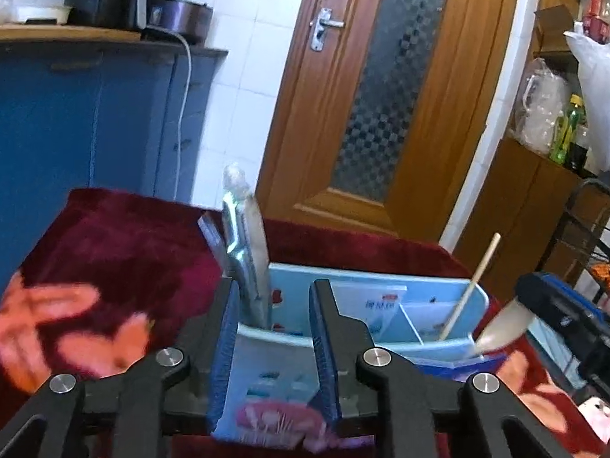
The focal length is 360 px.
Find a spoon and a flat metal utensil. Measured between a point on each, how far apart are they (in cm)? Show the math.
Spoon: at (505, 324), depth ~ 21.5 cm
Flat metal utensil: at (247, 245), depth ~ 20.1 cm
Gap across the image ~ 19.8 cm
Depth gap = 21.5 - 20.1 = 1.4 cm
Distance = sqrt(gap across the image**2 + depth gap**2) = sqrt(19.8**2 + 1.4**2) = 19.8 cm
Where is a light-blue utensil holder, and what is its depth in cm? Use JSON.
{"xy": [378, 298], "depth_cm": 23.0}
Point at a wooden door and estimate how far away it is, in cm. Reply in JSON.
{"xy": [395, 42], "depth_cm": 126.3}
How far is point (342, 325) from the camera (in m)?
0.092
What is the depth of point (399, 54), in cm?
127.6
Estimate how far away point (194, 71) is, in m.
1.228
